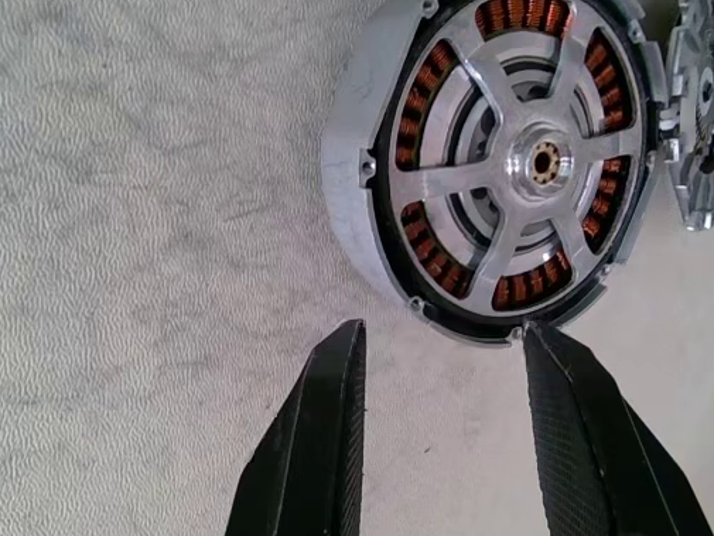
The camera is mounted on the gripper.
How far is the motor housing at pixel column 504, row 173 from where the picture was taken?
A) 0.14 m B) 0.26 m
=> A)
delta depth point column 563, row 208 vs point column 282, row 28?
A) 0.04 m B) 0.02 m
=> B)
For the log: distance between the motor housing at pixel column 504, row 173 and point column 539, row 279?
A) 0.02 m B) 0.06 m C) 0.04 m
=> C)
